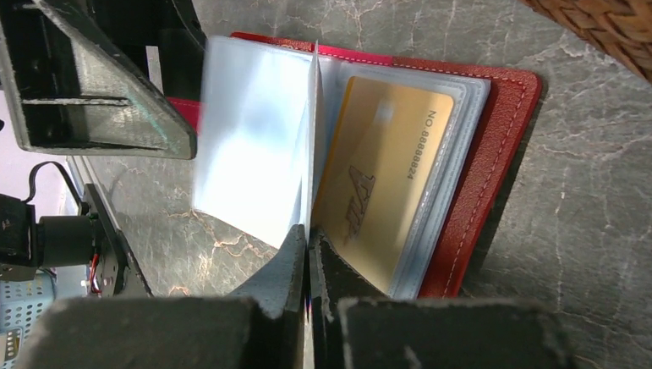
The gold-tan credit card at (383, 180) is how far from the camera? The gold-tan credit card at (383, 180) sits about 13.9 cm away.
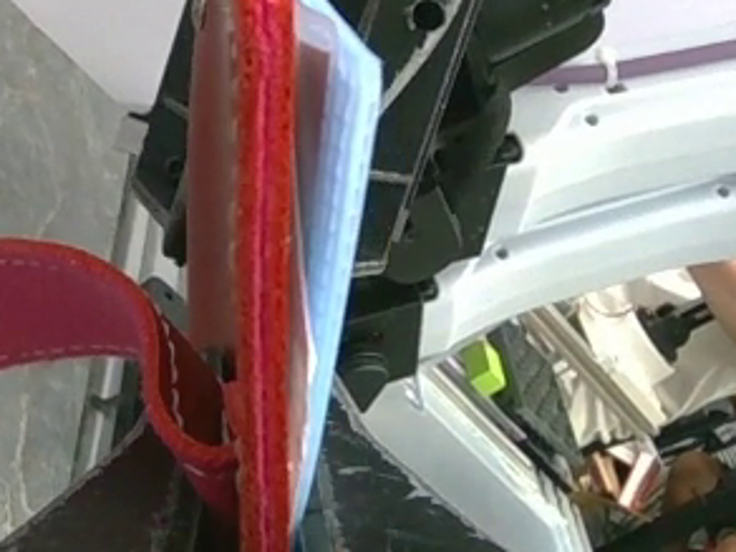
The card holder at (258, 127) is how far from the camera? The card holder at (258, 127) sits about 8.0 cm away.
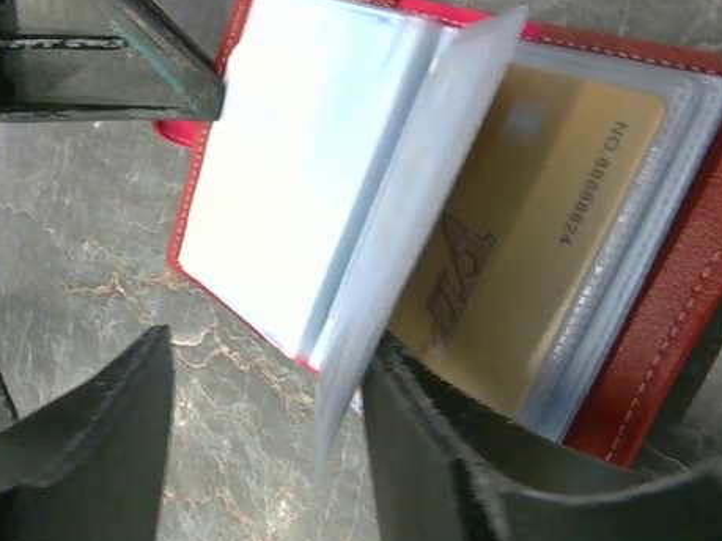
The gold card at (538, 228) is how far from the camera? The gold card at (538, 228) sits about 13.9 cm away.
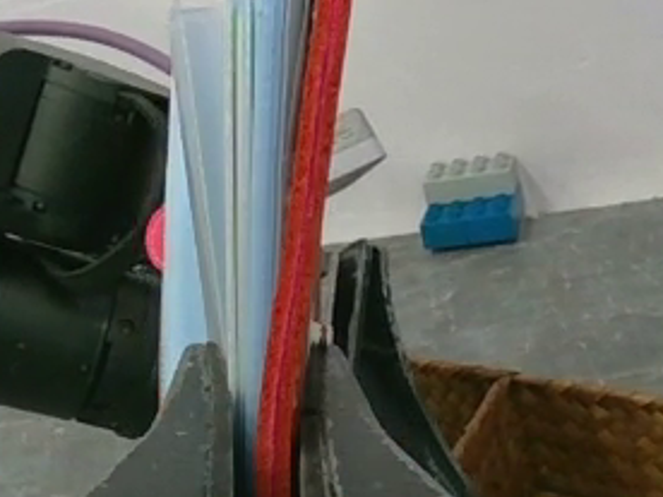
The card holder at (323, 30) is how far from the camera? The card holder at (323, 30) sits about 10.3 cm away.
